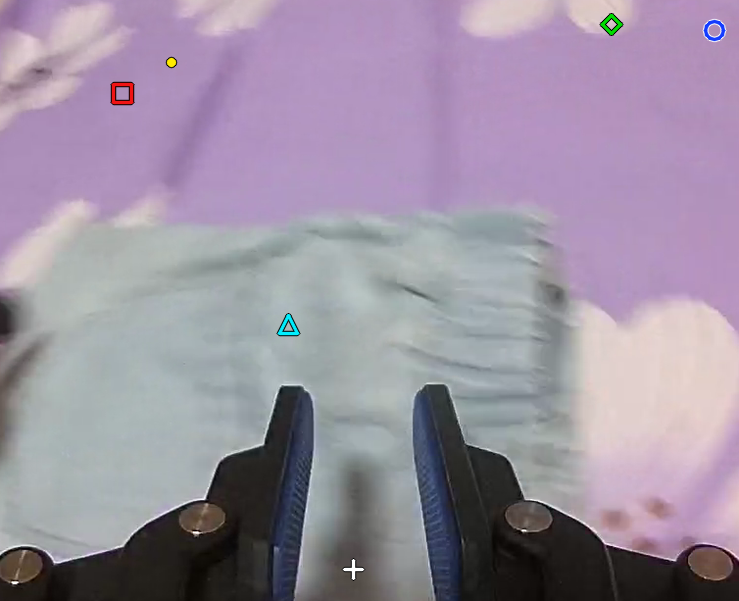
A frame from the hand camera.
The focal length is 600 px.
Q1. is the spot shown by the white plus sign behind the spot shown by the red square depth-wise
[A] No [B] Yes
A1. A

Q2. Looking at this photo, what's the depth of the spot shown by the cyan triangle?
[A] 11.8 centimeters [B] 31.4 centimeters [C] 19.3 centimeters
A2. C

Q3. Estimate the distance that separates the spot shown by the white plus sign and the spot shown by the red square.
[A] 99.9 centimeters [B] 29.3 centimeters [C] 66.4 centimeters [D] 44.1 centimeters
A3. D

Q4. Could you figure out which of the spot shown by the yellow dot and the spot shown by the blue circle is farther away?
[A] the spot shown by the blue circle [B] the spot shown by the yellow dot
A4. B

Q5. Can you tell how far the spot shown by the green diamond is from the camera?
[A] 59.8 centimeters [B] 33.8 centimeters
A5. B

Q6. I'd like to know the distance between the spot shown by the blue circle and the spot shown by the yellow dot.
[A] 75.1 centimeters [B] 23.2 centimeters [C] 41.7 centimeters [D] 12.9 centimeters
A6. C

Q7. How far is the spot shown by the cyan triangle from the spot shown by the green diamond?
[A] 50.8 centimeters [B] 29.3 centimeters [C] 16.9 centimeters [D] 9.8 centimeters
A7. B

